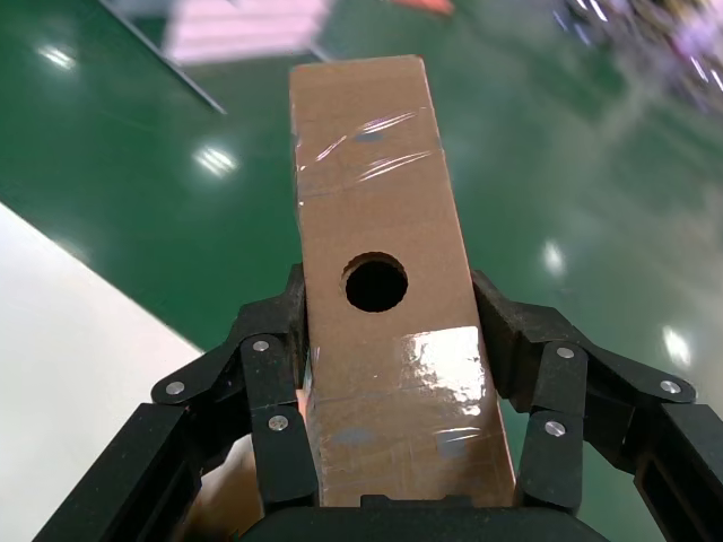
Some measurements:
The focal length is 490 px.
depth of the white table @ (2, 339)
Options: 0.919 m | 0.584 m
0.584 m
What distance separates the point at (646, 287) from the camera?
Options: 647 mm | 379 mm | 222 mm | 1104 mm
1104 mm
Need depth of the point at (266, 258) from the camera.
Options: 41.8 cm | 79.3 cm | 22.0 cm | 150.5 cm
79.3 cm
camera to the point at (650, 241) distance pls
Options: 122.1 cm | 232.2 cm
122.1 cm
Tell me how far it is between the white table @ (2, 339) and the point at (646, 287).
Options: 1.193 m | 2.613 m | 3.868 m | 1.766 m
1.193 m
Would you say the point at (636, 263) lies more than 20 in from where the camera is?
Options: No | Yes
Yes
